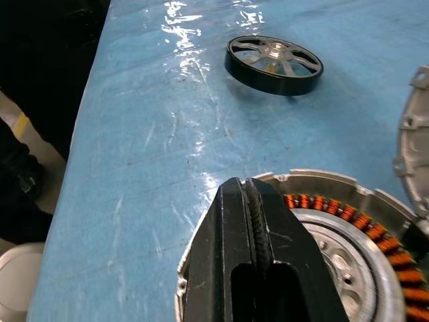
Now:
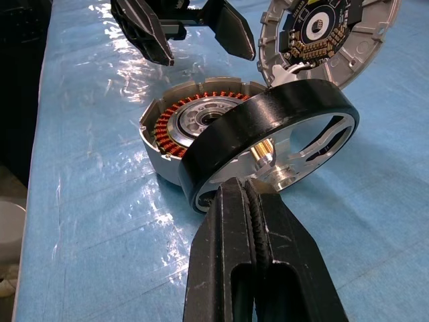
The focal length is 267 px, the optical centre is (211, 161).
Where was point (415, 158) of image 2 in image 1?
out of view
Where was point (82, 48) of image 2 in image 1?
[129, 68]
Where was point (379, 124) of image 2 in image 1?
out of view
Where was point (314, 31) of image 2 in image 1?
out of view
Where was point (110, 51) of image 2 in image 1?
[161, 73]
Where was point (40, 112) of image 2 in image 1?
[70, 164]
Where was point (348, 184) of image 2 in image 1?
out of view
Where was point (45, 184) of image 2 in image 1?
[53, 305]
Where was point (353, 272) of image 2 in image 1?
out of view
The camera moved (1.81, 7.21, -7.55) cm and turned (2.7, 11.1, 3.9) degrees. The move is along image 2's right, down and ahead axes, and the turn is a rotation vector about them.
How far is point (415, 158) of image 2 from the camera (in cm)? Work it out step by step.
In image 1: out of view, so can't triangulate
Estimated depth ≈ 18.6 cm
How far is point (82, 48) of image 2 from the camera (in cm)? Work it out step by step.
In image 1: (129, 68)
Lens distortion: small
Without the rotation = (129, 68) rotated by (-2.7, -11.1, -3.9) degrees = (63, 83)
Disparity in y = 83 - 48 = 35 px
Pixels from centre = 83 - 161 = -78 px
Depth = (focal length × move down - pixels from centre × move ahead) / disparity = (267 × 7.21 - (-78) × (-7.55)) / 35 = (1925.07 - 588.9) / 35 = 1336.17 / 35 = 38.2 cm
